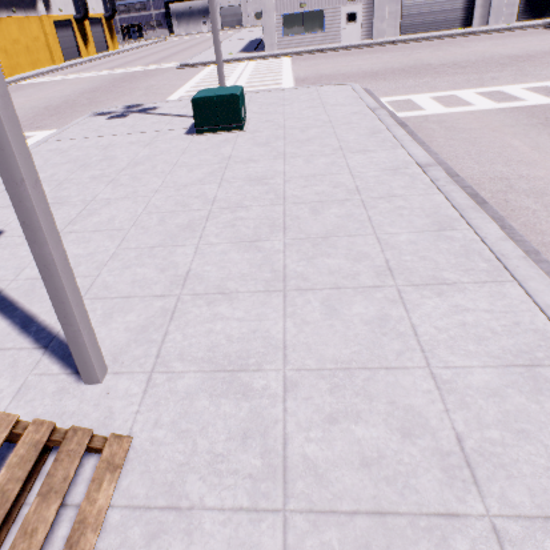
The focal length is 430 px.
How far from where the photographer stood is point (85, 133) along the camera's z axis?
515 inches

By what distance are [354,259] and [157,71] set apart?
30.6m

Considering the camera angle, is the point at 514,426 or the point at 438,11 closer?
the point at 514,426

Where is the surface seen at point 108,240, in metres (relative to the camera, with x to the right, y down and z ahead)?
(-2.63, -0.56, 6.47)

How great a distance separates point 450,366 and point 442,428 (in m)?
0.67

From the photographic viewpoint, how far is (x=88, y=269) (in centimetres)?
575

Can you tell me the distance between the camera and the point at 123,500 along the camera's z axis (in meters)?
3.00

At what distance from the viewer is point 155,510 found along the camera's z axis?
9.63 feet

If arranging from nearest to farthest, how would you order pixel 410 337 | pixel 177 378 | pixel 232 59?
pixel 177 378 < pixel 410 337 < pixel 232 59

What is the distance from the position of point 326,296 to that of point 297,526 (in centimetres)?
247

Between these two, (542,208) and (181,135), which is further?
(181,135)

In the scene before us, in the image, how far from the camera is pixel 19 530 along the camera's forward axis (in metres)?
2.63

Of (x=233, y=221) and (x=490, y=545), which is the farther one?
(x=233, y=221)

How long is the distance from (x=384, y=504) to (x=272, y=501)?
722 millimetres

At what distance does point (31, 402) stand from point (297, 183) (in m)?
5.62

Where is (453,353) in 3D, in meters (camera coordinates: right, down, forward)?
(1.57, 0.68, 4.01)

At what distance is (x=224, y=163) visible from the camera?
30.3 feet

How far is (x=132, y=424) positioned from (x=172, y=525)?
94cm

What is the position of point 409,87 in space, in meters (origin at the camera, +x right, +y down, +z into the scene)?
(4.96, -7.05, 15.91)

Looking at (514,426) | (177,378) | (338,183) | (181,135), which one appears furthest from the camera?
(181,135)

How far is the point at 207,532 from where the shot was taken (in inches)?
111

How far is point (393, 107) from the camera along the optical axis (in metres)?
13.4

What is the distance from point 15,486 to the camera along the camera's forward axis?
282cm
